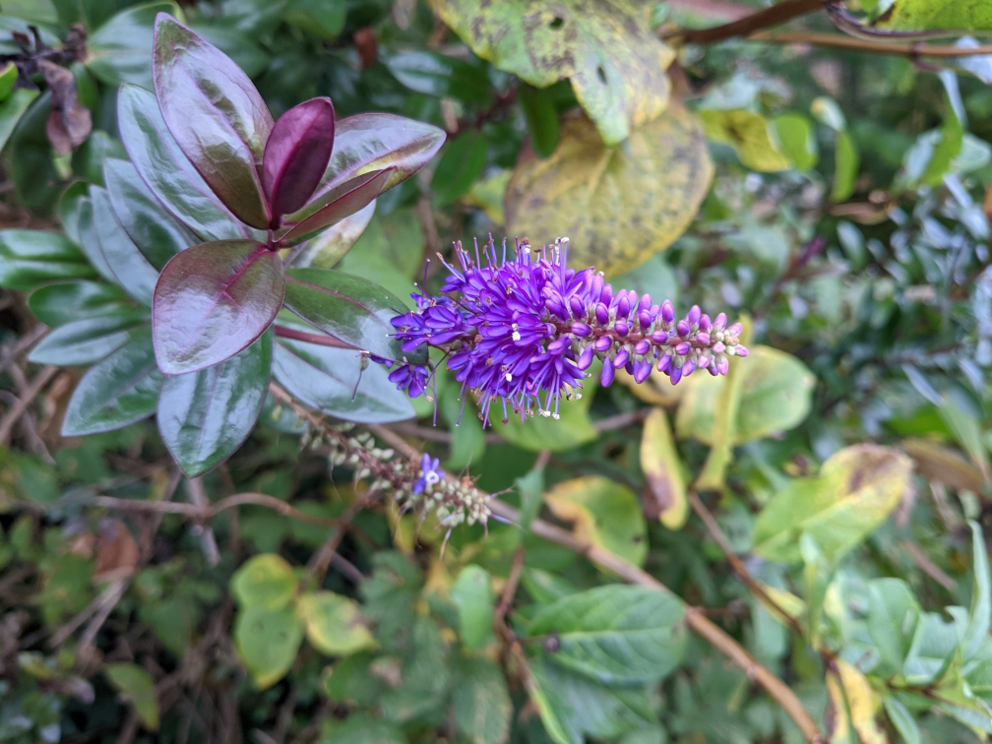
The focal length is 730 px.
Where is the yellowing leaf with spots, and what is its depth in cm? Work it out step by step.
Location: (613, 191)
Edges: (506, 218), (713, 164)
Size in the image = sqrt((713 - 506)^2 + (218 - 164)^2) = 214 px
Actual size ≈ 6.4 cm
Distance from the camera = focal length * actual size / size in the image = 730 * 6.4 / 214 = 21.8 cm
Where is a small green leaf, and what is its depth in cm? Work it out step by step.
Location: (616, 632)
Edges: (527, 628), (688, 638)
Size in the image = sqrt((688 - 527)^2 + (638 - 628)^2) = 161 px
Actual size ≈ 5.0 cm
Distance from the camera = focal length * actual size / size in the image = 730 * 5.0 / 161 = 22.7 cm
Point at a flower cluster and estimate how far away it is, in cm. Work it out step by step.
Location: (550, 331)
Edges: (393, 325), (738, 340)
Size in the image = sqrt((738 - 393)^2 + (340 - 325)^2) = 345 px
Actual size ≈ 6.5 cm
Distance from the camera = focal length * actual size / size in the image = 730 * 6.5 / 345 = 13.8 cm
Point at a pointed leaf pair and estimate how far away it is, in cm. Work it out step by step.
Location: (214, 117)
Edges: (163, 14), (265, 228)
Size in the image = sqrt((265 - 163)^2 + (228 - 14)^2) = 237 px
Actual size ≈ 4.2 cm
Distance from the camera = focal length * actual size / size in the image = 730 * 4.2 / 237 = 12.9 cm
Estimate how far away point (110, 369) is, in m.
0.15
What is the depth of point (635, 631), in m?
0.22
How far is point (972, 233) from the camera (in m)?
0.30
